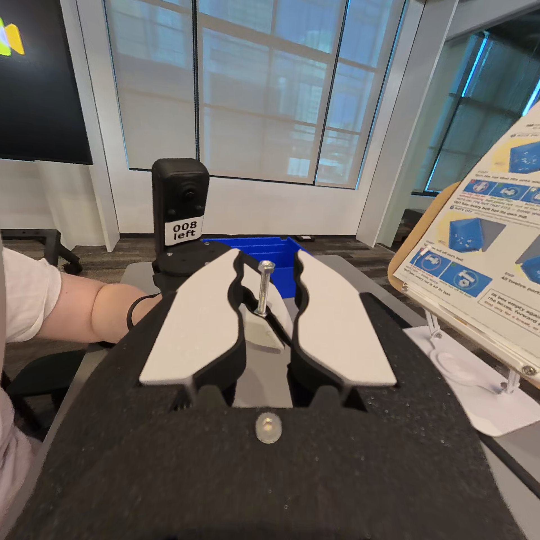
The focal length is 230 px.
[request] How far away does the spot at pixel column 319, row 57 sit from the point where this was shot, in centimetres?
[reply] Estimated at 251.2 centimetres.
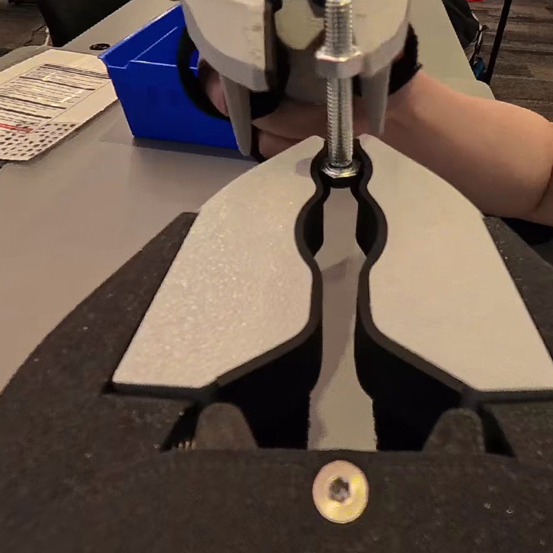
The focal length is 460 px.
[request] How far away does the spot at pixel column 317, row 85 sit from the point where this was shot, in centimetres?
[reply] Estimated at 18.5 centimetres.
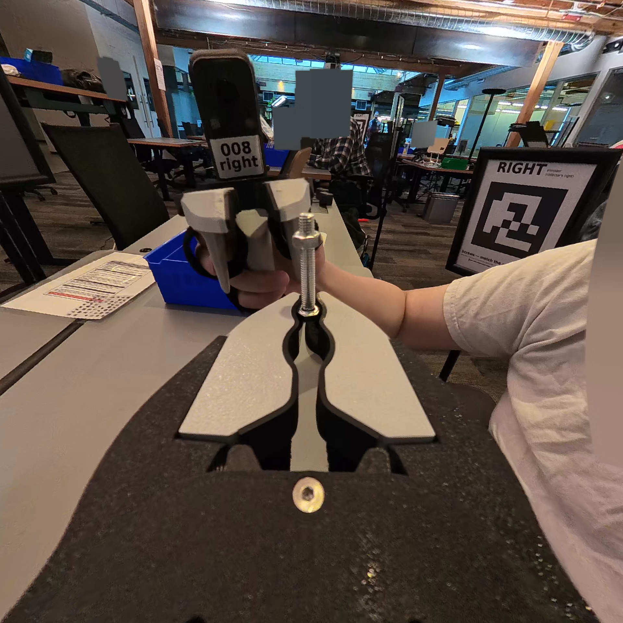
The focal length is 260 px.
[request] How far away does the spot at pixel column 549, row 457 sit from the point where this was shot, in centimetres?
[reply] Estimated at 24.6 centimetres.
